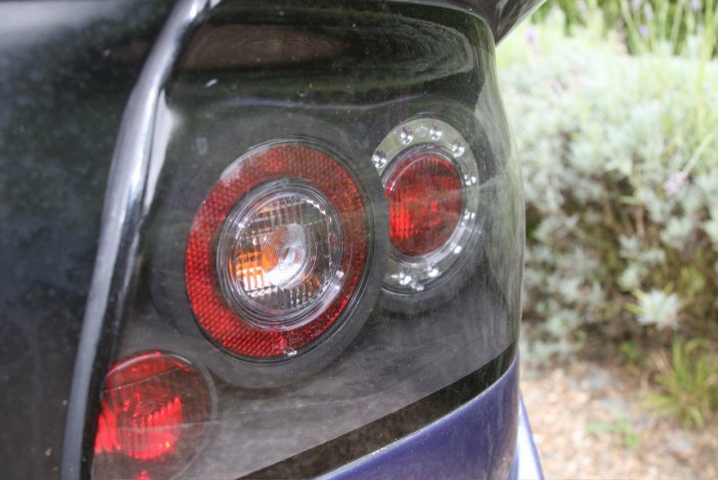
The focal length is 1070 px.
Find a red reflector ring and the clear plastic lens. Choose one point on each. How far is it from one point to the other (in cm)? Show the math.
Red reflector ring: at (232, 199), depth ≈ 55.9 cm
Clear plastic lens: at (281, 255), depth ≈ 58.4 cm
Gap across the image ≈ 3.8 cm
Depth gap = 58.4 - 55.9 = 2.5 cm
Total distance = √(gap across the image² + depth gap²) = √(3.8² + 2.5²) = 4.5 cm
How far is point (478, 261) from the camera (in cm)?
67.6
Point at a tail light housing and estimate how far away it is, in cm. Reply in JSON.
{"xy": [278, 252], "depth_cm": 58.2}
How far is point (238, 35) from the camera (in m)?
0.547
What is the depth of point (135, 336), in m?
0.536
